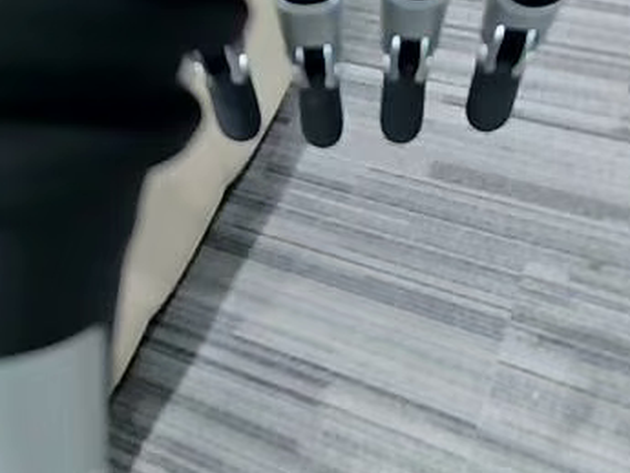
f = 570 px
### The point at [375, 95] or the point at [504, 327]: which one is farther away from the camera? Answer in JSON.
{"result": "point at [375, 95]"}

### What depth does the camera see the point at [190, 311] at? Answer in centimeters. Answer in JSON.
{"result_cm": 69.9}

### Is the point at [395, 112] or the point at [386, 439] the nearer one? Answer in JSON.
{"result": "point at [395, 112]"}

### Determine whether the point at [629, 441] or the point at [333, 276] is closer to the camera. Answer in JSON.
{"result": "point at [629, 441]"}

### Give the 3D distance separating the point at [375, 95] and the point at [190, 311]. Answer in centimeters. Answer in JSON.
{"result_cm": 37.9}

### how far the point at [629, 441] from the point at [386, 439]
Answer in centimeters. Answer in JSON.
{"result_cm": 23.6}

